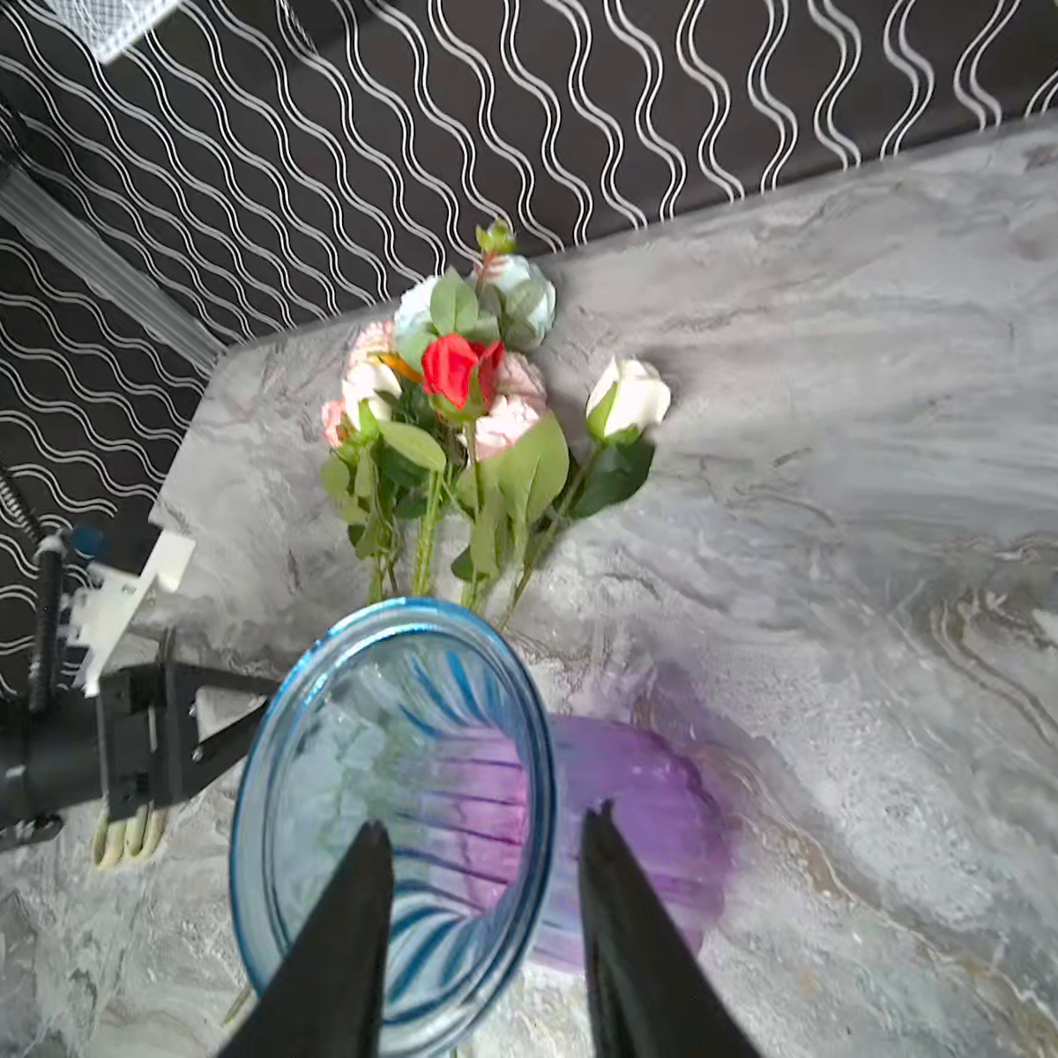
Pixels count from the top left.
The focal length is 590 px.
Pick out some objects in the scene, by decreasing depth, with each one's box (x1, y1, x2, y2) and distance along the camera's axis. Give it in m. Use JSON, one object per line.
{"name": "white rose", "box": [481, 255, 555, 346], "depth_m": 0.474}
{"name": "white rose", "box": [341, 361, 401, 423], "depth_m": 0.455}
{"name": "white rose", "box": [392, 275, 442, 346], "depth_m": 0.448}
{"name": "red rose", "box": [422, 333, 504, 409], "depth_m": 0.402}
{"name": "white rose", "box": [587, 359, 672, 441], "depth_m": 0.388}

